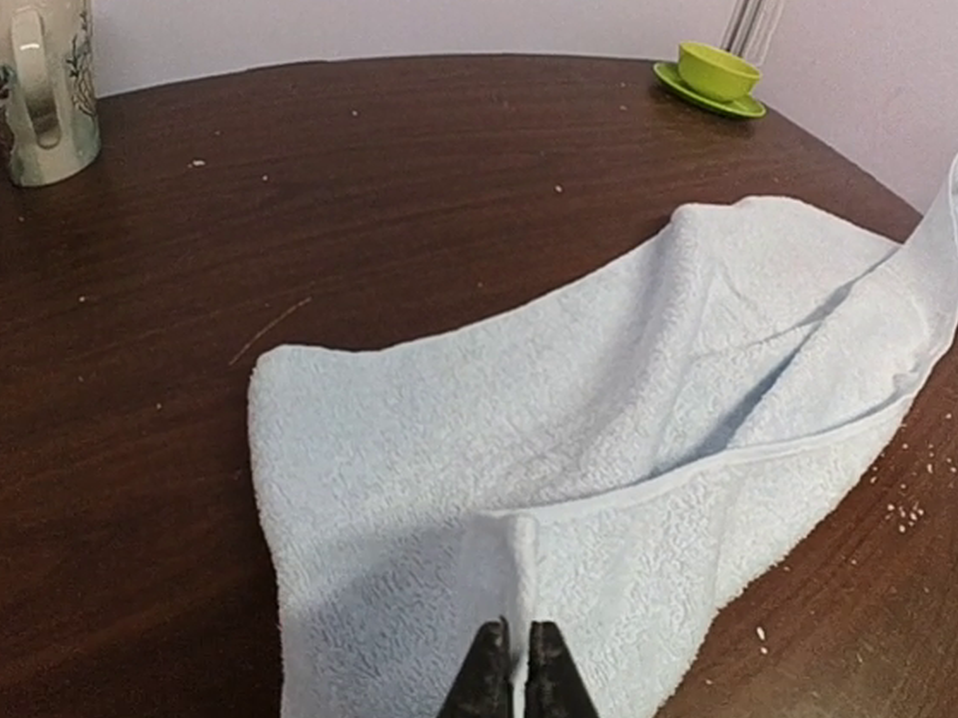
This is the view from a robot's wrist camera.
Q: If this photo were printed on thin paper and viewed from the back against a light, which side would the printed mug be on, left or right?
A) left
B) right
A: B
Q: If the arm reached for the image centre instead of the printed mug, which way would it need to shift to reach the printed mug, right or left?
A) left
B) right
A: A
